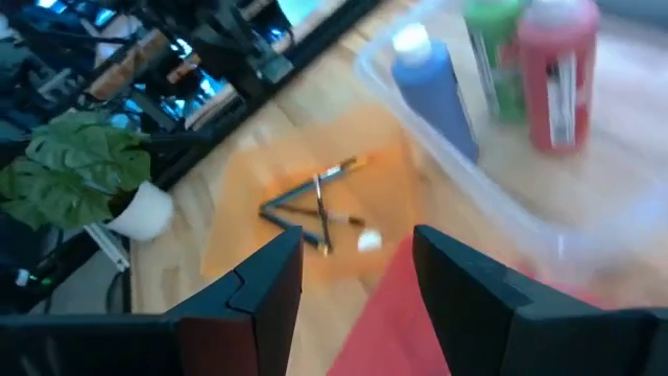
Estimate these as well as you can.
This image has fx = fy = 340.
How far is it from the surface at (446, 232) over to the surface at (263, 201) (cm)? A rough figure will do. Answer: Just about 27 centimetres.
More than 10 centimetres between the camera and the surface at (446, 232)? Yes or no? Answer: Yes
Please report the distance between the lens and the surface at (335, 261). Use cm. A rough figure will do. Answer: Estimated at 37 centimetres.
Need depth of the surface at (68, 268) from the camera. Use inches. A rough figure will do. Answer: Approximately 27 inches.
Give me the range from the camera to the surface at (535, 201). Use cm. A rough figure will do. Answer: The depth is 32 centimetres.
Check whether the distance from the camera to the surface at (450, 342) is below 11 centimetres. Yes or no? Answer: Yes
